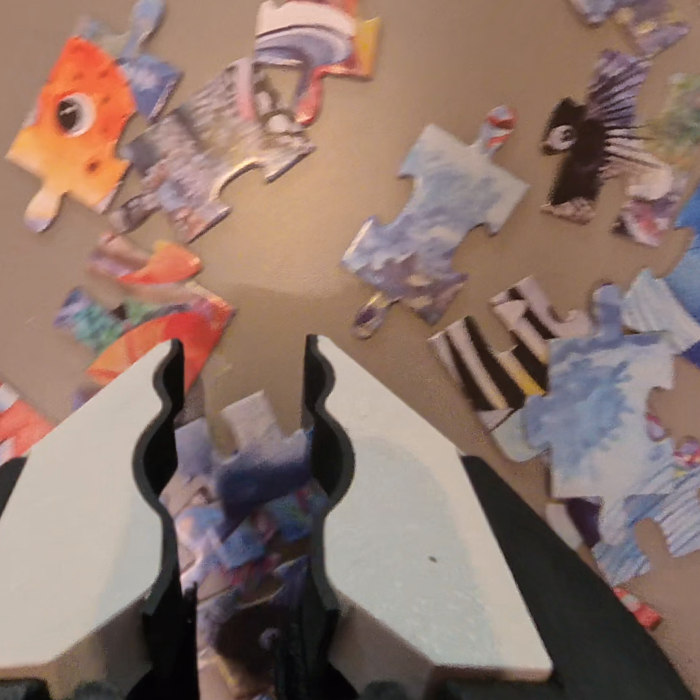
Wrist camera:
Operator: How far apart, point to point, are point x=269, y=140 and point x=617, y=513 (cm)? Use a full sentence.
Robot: In the real scene, point x=269, y=140 and point x=617, y=513 are separated by 15.2 centimeters, point to point.
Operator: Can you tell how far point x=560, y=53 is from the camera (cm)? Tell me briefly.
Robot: The photo places point x=560, y=53 at a depth of 17.9 centimeters.
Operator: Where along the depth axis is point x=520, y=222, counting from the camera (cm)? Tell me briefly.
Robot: Along the camera's viewing axis, point x=520, y=222 is 17.8 centimeters out.
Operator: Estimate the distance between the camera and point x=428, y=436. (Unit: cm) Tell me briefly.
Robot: From the lens, point x=428, y=436 is about 10.1 centimeters away.
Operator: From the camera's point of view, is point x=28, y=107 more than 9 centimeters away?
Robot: Yes.
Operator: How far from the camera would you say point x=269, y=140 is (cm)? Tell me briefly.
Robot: The depth of point x=269, y=140 is 16.7 centimeters.
